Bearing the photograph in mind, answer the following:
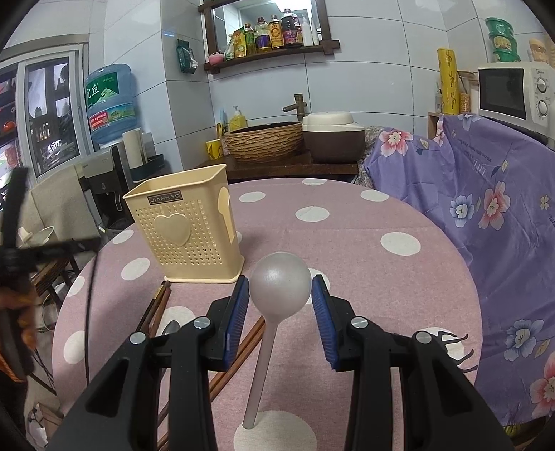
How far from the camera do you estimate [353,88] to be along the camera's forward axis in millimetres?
971

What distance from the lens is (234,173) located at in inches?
34.38

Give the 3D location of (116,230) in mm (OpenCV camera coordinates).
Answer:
(-844, 27, 928)

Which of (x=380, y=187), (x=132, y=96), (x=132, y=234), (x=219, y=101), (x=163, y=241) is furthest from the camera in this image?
(x=219, y=101)

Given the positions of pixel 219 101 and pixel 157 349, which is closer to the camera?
pixel 157 349

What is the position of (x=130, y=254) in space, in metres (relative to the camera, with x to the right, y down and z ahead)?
(-0.327, 0.064, 0.408)

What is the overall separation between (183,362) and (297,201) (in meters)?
0.481

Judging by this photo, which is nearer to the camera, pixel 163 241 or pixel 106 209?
pixel 163 241

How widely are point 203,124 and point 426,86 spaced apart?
1.299 metres

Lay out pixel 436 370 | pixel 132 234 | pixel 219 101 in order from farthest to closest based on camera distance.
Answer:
pixel 219 101
pixel 132 234
pixel 436 370

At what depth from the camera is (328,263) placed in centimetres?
31.7

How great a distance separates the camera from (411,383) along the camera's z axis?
47 millimetres

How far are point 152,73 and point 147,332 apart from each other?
110.7 centimetres

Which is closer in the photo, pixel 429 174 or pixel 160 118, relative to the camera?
pixel 429 174

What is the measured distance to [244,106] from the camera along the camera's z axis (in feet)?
3.770

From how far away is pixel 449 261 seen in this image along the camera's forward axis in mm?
262

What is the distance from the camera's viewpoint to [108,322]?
243 millimetres

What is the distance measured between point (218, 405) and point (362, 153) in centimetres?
83.0

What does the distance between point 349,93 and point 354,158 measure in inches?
21.18

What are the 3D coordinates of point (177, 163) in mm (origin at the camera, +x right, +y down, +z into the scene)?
(-497, -306, 985)

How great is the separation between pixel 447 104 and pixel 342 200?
870 millimetres

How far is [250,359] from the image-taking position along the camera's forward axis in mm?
199

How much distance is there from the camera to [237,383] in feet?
0.572
